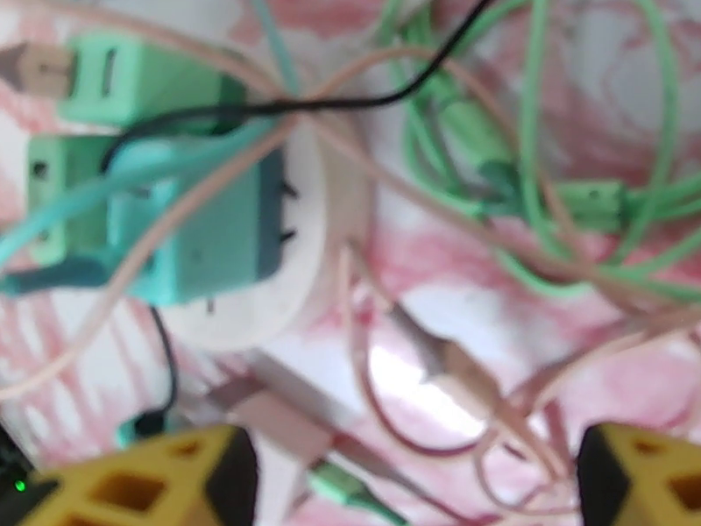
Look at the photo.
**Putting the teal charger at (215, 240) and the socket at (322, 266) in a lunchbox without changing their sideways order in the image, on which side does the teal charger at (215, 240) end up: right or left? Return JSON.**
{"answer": "left"}

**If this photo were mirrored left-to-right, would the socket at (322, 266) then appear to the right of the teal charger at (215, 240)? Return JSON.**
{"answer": "no"}

